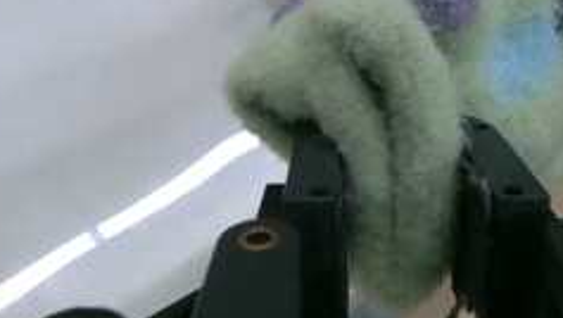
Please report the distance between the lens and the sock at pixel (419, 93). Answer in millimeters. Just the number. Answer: 81
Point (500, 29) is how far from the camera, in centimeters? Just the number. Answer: 9
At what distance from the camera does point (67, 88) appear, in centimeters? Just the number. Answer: 23
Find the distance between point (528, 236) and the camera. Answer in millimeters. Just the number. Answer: 70
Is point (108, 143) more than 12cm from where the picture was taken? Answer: Yes
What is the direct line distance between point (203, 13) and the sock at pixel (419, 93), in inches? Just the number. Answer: 8
